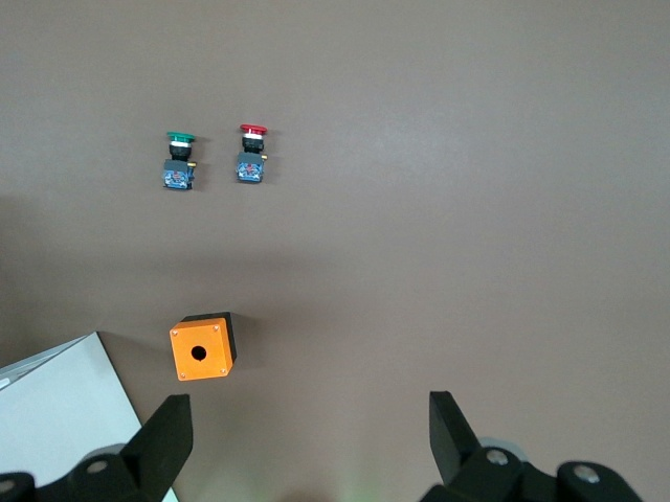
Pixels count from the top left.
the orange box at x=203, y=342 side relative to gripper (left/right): left
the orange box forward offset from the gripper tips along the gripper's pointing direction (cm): 39.6
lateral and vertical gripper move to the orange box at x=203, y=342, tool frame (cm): left: 17.4, down: 11.3
